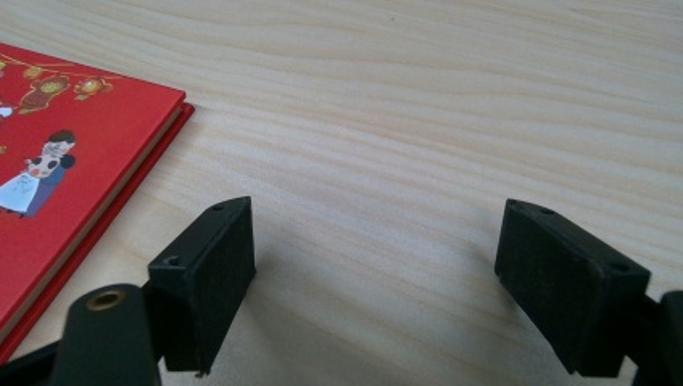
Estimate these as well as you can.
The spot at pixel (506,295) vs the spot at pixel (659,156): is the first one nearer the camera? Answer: yes
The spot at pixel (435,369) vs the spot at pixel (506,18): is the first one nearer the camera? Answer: yes
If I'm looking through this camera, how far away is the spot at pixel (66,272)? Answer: 9.9 cm.
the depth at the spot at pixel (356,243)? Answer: It's about 10.7 cm away.
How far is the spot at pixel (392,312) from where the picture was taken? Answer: Around 9.7 cm.
